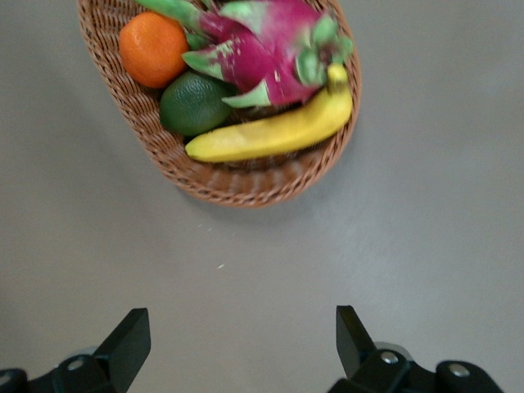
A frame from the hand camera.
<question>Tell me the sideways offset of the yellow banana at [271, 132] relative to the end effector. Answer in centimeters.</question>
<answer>Just about 2.0 centimeters to the right.</answer>
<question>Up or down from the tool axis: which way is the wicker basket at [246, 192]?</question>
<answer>Go up.</answer>
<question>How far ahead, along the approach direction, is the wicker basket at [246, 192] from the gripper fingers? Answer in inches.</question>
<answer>That'd be 7.2 inches.</answer>
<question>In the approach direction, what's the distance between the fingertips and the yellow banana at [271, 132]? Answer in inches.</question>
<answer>Around 7.2 inches forward.</answer>
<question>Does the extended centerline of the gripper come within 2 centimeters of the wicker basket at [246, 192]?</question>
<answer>No</answer>
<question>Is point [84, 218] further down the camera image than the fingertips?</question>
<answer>No.</answer>
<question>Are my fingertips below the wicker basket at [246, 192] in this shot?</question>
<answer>Yes.</answer>
